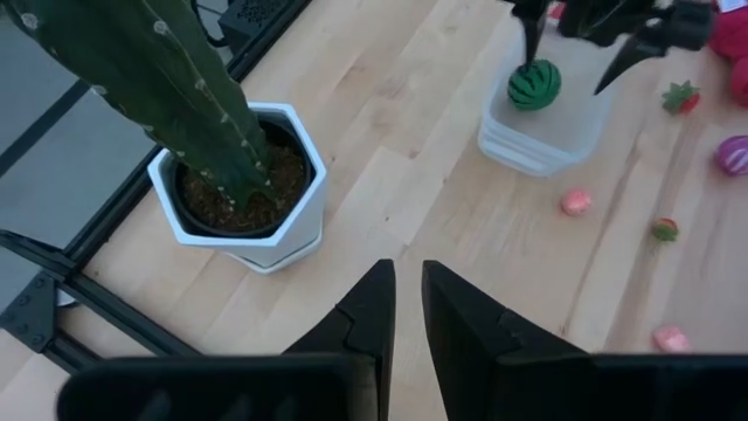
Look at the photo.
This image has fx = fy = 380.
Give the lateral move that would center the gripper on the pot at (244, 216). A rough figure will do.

12 cm to the left

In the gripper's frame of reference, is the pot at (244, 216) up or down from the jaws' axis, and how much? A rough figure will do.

5 cm down

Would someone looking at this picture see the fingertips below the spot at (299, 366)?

no

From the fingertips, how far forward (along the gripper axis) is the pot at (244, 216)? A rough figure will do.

about 19 cm

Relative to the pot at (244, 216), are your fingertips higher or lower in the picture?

lower

